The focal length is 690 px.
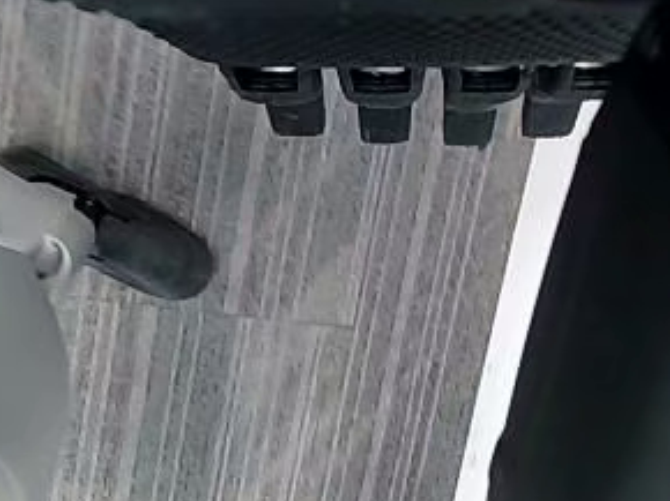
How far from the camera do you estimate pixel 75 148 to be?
0.617m

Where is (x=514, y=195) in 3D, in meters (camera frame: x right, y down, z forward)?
(0.188, -0.058, 0.708)

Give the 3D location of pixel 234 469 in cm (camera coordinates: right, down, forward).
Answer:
(-9.8, 21.8, 70.1)

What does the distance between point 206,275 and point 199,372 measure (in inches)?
3.81

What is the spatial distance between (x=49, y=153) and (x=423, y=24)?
0.601m

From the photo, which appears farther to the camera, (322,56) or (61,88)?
(61,88)

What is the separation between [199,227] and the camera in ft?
2.120

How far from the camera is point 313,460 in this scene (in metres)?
0.718

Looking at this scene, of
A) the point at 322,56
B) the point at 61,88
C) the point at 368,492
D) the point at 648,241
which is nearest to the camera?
the point at 648,241

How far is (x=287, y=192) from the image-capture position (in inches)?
25.82

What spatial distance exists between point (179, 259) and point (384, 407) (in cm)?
26.4

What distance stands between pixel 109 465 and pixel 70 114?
324 mm

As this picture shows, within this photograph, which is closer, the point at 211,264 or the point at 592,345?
the point at 592,345

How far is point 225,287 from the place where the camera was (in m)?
0.661

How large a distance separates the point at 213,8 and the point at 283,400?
65.2cm

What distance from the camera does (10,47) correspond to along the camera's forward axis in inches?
23.35

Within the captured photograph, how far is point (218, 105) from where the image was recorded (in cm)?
63.0

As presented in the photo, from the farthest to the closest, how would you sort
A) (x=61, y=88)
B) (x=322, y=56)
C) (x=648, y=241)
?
(x=61, y=88) > (x=322, y=56) > (x=648, y=241)

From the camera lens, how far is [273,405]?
2.281ft

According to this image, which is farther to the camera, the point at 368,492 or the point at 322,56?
the point at 368,492

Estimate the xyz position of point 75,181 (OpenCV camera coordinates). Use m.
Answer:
(-0.221, -0.060, 0.621)

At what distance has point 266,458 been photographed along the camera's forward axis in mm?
706

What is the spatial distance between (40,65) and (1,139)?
69 mm
